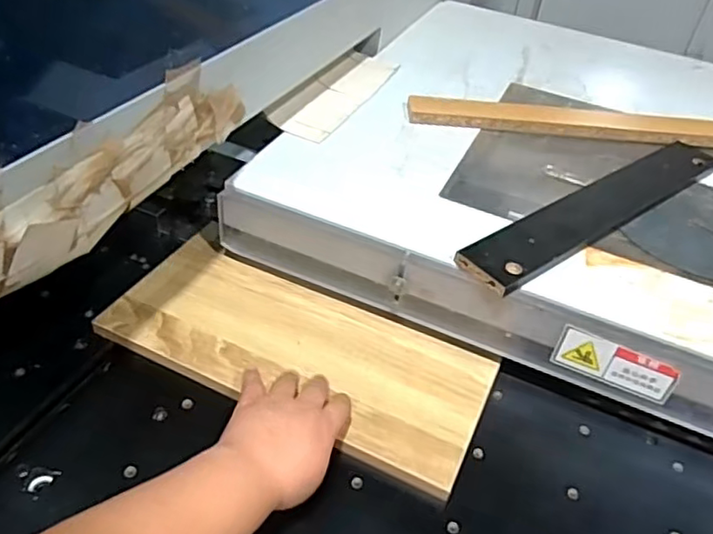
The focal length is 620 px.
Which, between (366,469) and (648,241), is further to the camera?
(648,241)

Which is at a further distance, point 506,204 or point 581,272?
point 506,204

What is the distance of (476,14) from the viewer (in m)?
1.088

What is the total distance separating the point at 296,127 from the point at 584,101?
1.327 feet

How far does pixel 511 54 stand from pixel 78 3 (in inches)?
24.08

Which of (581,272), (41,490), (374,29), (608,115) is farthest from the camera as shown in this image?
(374,29)

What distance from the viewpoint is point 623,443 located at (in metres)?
0.566

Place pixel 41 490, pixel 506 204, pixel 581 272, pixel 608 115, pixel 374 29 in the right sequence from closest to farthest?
pixel 41 490 < pixel 581 272 < pixel 506 204 < pixel 608 115 < pixel 374 29

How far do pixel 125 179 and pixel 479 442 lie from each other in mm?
368

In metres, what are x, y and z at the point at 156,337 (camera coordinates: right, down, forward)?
(-0.191, 0.067, 0.588)

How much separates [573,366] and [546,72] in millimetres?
518

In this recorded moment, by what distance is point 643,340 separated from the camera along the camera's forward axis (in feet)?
1.707

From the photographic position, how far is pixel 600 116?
2.592 ft

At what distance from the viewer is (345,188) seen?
646mm

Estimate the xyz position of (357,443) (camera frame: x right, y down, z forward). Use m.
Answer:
(0.001, 0.148, 0.521)

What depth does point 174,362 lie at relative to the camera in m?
0.572

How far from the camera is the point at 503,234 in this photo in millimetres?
588

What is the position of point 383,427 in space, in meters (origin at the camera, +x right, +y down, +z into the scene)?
(0.023, 0.138, 0.534)

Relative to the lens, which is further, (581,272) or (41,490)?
(581,272)

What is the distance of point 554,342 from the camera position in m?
0.555

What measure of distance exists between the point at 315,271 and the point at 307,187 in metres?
0.088

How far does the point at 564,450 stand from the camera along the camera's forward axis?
549mm

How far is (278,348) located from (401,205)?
0.191m
